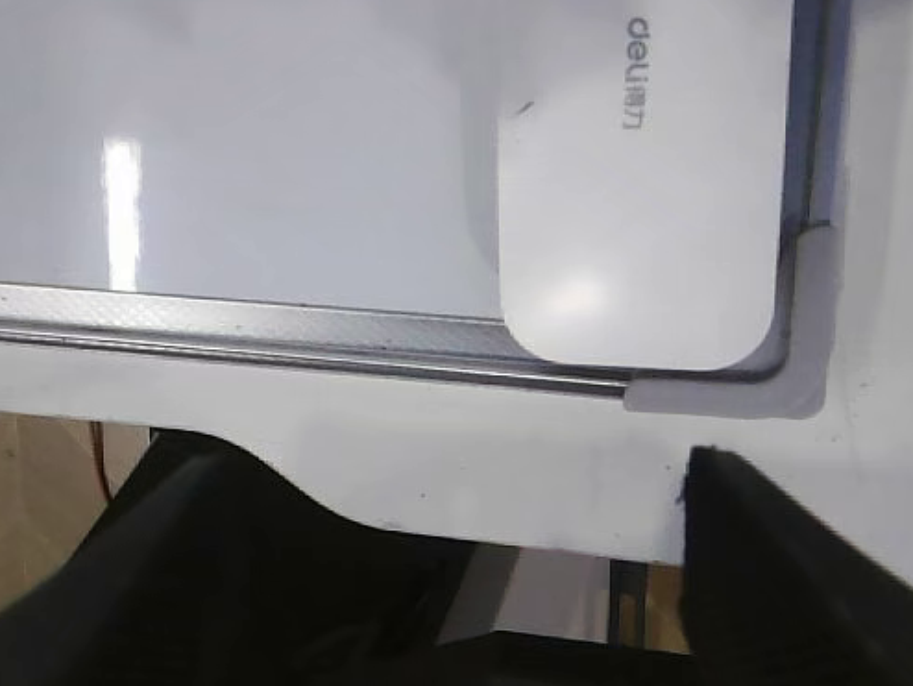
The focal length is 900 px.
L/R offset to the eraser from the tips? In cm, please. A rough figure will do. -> Right: 4 cm
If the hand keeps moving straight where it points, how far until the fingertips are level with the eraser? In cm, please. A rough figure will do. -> 9 cm
